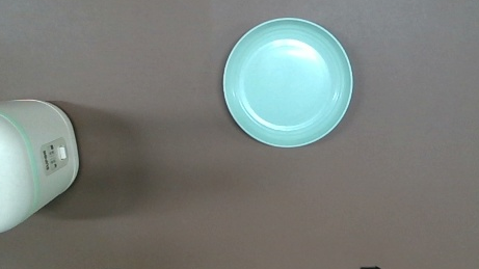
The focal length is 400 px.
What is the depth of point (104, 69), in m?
0.63
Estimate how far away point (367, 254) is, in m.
0.68
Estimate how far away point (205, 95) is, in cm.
63.9
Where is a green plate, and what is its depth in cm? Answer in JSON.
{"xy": [288, 69], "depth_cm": 62.1}
